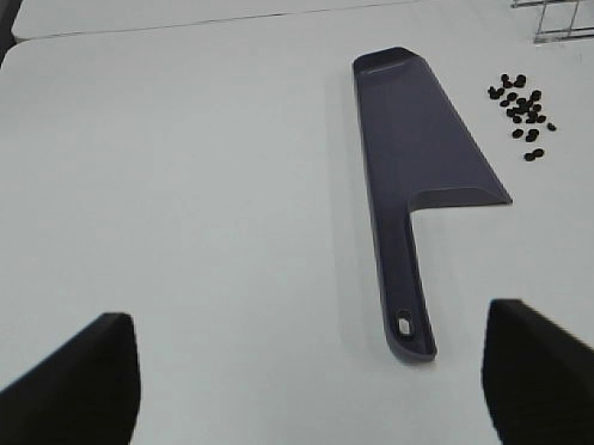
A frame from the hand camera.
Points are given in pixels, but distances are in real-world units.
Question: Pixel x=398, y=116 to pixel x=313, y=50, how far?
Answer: About 5.0 in.

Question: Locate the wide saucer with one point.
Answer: I'd need a view that shows the wide saucer, and this one doesn't.

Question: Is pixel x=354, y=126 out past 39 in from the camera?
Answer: no

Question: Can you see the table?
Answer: yes

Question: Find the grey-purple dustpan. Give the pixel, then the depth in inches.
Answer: x=415, y=172, 18.5 in

